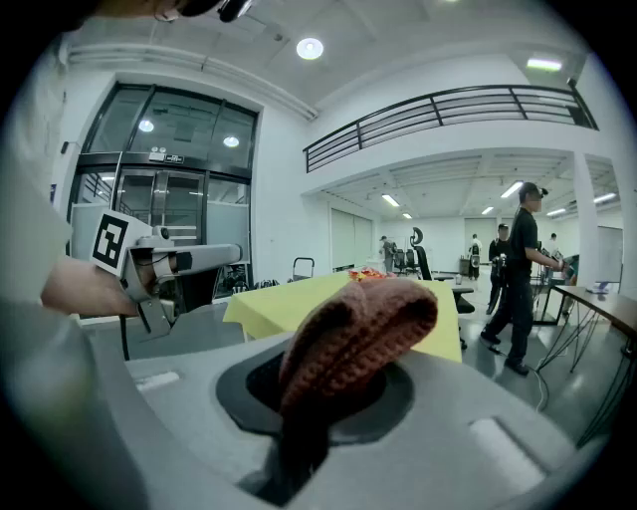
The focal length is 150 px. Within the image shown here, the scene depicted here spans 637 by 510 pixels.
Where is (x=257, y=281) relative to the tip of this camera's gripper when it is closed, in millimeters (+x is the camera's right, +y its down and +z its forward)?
(-1302, 460, 2853)

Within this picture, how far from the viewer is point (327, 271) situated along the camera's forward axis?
4474mm

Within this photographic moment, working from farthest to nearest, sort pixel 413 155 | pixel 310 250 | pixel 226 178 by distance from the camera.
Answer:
pixel 310 250, pixel 226 178, pixel 413 155

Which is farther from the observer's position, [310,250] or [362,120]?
[310,250]

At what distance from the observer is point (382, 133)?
7.332 feet

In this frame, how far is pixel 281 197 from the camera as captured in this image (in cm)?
320.1

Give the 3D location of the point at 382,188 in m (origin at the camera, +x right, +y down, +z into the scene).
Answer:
(1.683, -1.840, 3.709)

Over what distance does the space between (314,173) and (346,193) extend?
140.2 centimetres

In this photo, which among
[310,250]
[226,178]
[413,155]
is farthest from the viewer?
[310,250]

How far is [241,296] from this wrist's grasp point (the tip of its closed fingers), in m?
0.81

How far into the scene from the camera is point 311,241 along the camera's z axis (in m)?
3.94

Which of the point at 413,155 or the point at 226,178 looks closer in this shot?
the point at 413,155

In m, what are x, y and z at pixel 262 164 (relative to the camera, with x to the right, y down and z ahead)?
(-1.240, -1.954, 2.797)

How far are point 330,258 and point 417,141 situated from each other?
3536 mm

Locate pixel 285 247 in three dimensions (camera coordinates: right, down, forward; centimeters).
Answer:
(-80.5, -20.6, 336.4)

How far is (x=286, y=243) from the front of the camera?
338.4cm

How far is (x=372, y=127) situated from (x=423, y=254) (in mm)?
2783

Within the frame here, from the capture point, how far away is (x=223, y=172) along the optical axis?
2454 mm

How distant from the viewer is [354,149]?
8.819ft

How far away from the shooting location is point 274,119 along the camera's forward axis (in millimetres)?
2834

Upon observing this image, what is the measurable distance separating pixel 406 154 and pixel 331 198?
2.73 m

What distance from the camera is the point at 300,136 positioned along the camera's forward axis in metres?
3.42

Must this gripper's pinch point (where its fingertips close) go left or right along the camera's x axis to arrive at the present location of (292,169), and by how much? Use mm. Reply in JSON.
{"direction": "left", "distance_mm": 687}

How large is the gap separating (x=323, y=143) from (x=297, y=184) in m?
1.23

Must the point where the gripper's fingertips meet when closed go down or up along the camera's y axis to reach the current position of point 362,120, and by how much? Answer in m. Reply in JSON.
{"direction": "up", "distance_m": 2.829}

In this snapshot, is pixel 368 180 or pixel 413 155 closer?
pixel 413 155

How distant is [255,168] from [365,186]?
2739mm
